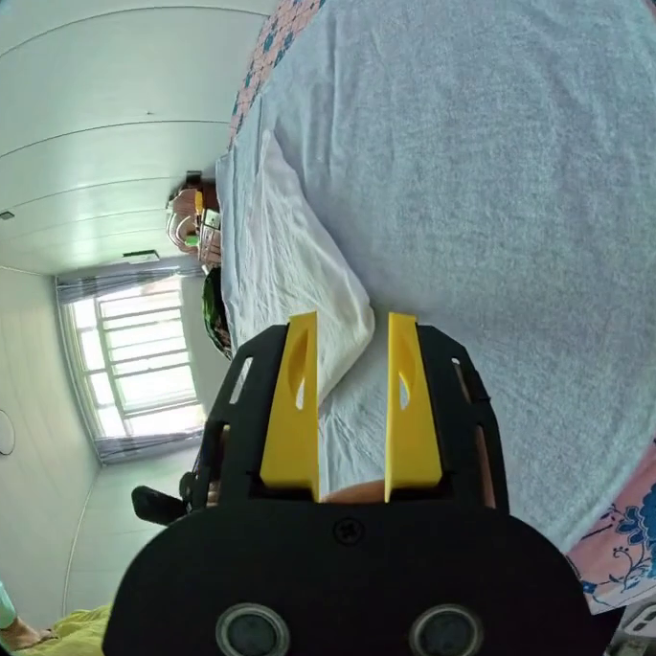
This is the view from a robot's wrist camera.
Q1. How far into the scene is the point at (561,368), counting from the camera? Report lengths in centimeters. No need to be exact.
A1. 10cm

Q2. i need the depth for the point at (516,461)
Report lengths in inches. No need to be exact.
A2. 5in

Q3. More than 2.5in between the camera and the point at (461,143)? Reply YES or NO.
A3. YES

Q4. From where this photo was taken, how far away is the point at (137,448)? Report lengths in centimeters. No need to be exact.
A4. 354cm

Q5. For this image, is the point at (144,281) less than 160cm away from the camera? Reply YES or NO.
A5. NO

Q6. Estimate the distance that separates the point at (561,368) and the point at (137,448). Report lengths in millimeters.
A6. 5144mm

